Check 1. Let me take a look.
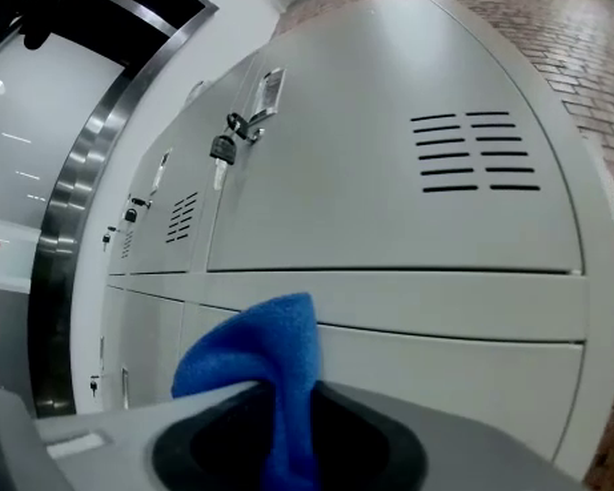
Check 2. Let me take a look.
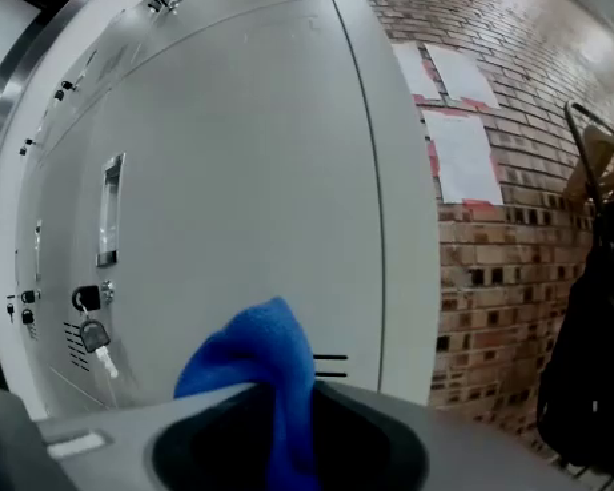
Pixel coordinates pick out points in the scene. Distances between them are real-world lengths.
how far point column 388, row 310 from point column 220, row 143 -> 156 millimeters
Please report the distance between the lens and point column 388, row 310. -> 109 millimeters
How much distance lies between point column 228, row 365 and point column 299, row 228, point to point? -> 91 millimeters
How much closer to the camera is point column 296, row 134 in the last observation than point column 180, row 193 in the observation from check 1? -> 145 millimeters
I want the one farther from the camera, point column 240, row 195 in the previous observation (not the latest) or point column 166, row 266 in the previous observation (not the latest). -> point column 166, row 266 in the previous observation (not the latest)
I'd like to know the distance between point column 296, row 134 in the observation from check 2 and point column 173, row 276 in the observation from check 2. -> 129 millimeters
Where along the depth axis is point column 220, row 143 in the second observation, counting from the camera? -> 131 millimeters
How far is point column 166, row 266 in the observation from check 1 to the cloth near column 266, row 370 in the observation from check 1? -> 218 millimeters
